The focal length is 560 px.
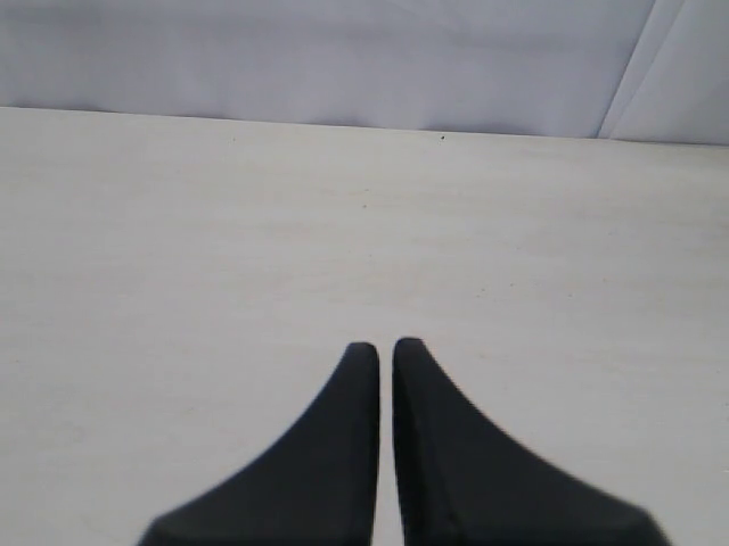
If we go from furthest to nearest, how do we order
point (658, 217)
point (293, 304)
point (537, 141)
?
point (537, 141) → point (658, 217) → point (293, 304)

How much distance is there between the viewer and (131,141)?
0.61 meters

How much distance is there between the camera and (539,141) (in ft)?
2.29

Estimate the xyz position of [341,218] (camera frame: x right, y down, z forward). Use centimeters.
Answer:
(-2.1, -2.9, 52.0)

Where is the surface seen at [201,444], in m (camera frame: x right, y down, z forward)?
(-0.090, 0.108, 0.313)

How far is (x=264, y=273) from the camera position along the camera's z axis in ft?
1.46

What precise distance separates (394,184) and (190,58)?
273 mm

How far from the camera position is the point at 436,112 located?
2.217 feet

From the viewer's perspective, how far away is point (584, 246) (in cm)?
50.9

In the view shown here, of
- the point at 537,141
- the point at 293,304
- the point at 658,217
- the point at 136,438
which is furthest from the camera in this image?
the point at 537,141

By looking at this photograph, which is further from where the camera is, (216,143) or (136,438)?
(216,143)

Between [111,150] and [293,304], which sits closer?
[293,304]

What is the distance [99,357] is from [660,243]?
1.560 ft

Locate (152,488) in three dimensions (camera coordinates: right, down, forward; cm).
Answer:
(-10.8, 12.2, 29.0)

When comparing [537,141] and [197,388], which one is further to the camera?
[537,141]

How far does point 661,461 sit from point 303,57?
0.51 m

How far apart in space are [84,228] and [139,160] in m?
0.13

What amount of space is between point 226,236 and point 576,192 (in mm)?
363

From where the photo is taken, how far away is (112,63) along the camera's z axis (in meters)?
0.64

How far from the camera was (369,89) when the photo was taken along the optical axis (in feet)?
2.16

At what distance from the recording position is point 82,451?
305 millimetres

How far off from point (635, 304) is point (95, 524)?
1.288 feet

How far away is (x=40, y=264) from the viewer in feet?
1.42
